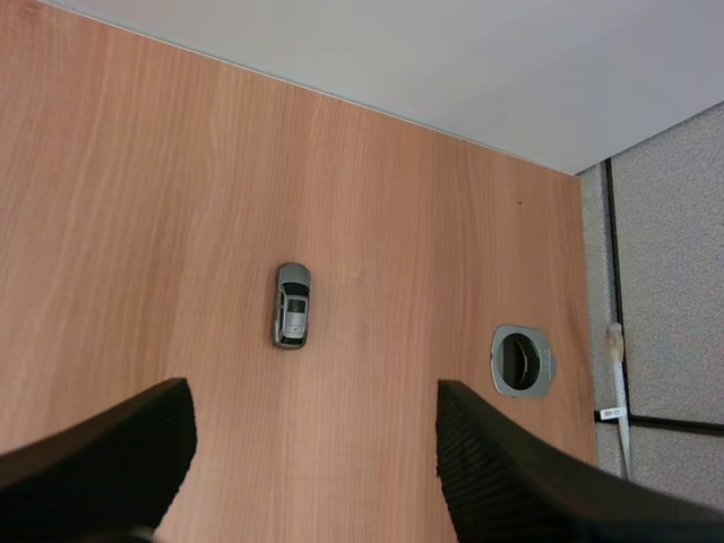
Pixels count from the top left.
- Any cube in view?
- No.
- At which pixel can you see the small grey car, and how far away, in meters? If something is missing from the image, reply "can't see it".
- 292,307, 0.331 m
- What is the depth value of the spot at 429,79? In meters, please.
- About 0.374 m.
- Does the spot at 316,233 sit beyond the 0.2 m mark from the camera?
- Yes.
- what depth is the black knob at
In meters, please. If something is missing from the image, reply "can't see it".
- can't see it
